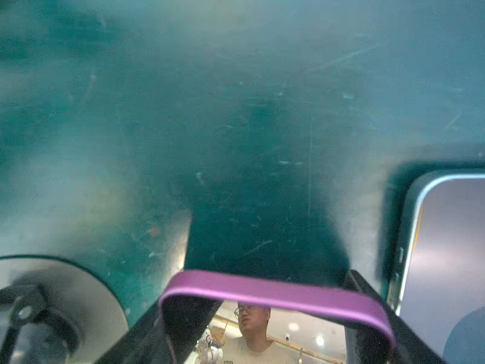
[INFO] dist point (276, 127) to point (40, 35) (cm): 9.0
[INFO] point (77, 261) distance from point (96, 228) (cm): 2.0
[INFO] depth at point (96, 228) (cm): 9.8
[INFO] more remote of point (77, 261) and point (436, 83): point (77, 261)
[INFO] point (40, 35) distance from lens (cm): 7.7
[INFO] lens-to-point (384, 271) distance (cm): 9.1
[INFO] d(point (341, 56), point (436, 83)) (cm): 3.7
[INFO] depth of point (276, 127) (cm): 7.7
